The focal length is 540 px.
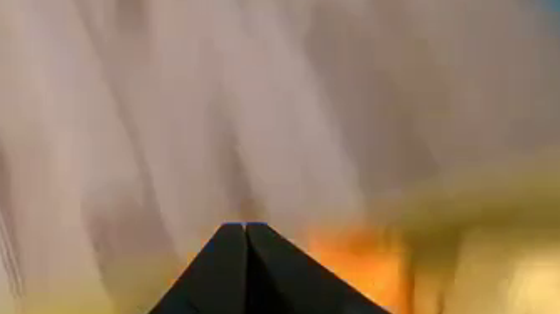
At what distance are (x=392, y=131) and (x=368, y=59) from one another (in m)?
0.04

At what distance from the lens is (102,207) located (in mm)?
268

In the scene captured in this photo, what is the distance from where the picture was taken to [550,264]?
244mm

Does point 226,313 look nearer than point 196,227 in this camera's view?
Yes

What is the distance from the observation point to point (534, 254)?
9.58 inches

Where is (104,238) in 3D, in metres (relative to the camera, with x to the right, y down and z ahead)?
(-0.089, 0.041, 0.265)

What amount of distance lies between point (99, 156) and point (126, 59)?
2.08 inches

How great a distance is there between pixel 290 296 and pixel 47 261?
23.0cm

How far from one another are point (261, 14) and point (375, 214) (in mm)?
112

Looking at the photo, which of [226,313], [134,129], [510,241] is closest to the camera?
[226,313]

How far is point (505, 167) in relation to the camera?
9.95 inches

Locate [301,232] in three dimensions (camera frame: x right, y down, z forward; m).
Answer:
(0.009, 0.035, 0.257)

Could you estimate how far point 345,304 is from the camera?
73 millimetres

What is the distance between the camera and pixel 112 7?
282mm

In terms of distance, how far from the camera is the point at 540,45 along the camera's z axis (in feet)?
0.85

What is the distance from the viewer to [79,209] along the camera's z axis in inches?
10.57

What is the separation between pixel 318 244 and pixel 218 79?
9.4 centimetres

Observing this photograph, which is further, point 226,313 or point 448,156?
point 448,156

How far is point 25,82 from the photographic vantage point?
0.28 metres

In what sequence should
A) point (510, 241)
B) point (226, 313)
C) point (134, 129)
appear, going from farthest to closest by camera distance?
point (134, 129) → point (510, 241) → point (226, 313)

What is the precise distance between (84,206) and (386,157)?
0.495ft

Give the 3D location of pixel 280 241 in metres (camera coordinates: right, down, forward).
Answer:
(0.000, 0.015, 0.098)

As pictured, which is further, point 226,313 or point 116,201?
point 116,201
